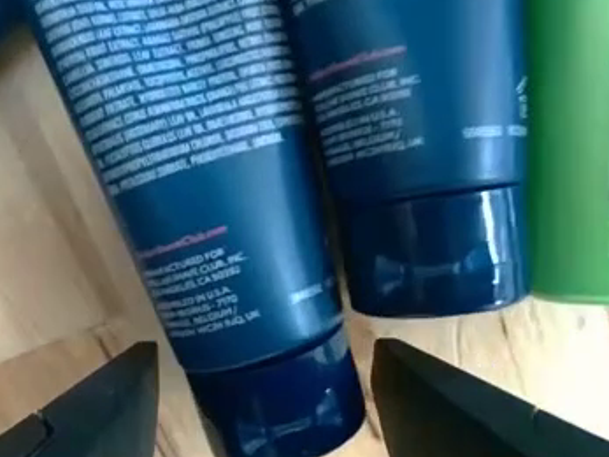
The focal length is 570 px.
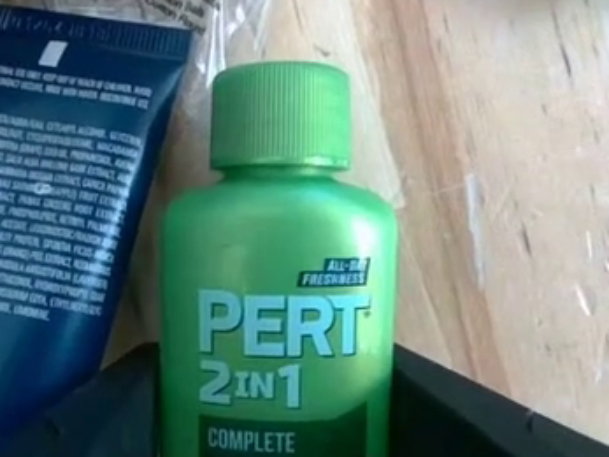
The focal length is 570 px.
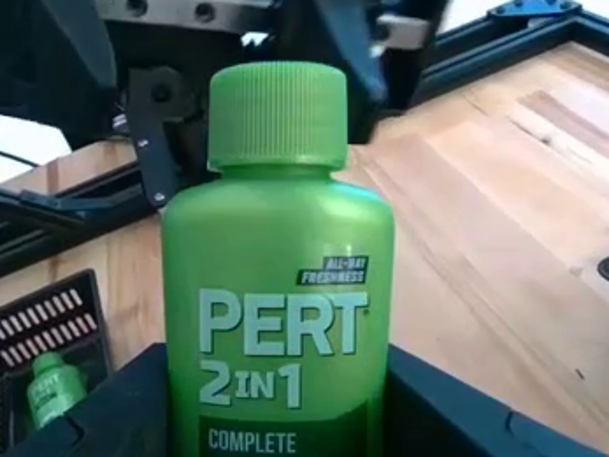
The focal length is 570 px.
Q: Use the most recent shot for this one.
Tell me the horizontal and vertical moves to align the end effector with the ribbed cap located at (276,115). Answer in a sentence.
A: The offset is 0.3 cm to the left and 4.7 cm up.
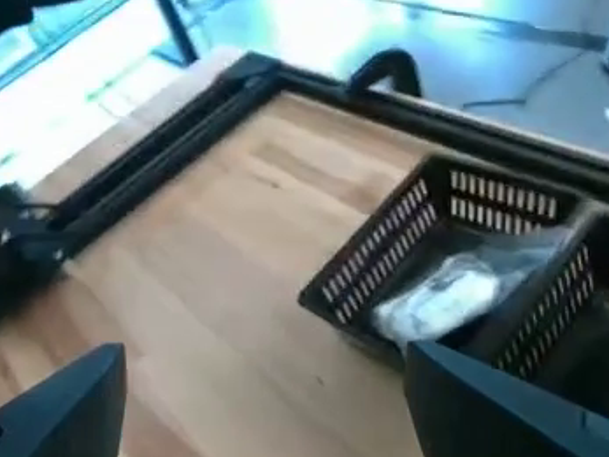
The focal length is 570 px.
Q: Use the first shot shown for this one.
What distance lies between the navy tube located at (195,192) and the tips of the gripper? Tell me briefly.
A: Close to 4.3 cm.
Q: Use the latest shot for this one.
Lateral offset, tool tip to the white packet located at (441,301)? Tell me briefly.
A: Around 11.7 cm to the right.
